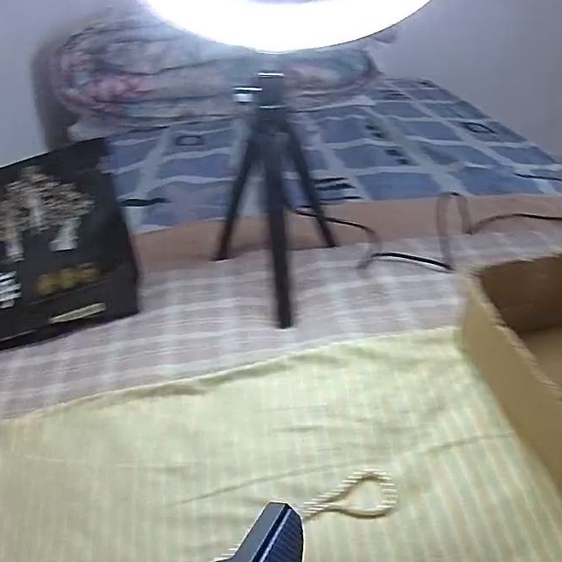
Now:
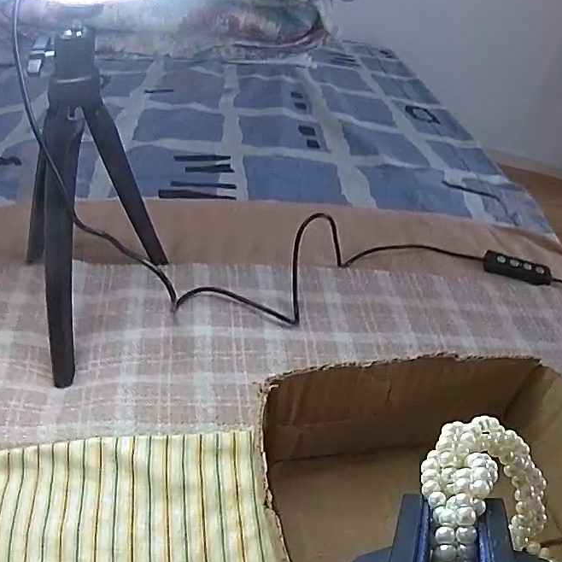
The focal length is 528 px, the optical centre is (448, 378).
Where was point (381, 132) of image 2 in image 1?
[452, 146]
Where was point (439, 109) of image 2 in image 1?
[490, 122]
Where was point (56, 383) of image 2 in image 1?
[282, 325]
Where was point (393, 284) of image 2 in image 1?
[509, 240]
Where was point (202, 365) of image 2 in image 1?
[396, 299]
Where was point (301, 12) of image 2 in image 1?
[354, 59]
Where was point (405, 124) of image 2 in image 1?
[468, 137]
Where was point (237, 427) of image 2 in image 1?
[437, 328]
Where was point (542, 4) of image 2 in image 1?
[550, 13]
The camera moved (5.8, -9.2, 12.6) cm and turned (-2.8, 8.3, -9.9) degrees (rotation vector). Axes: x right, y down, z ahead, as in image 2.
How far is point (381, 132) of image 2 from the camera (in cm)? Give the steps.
Same point in image 1: (452, 146)
Lens distortion: too large to triangulate
Depth: about 72.6 cm
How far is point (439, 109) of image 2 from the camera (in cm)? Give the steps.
Same point in image 1: (490, 122)
Lens distortion: too large to triangulate
Depth: about 92.0 cm
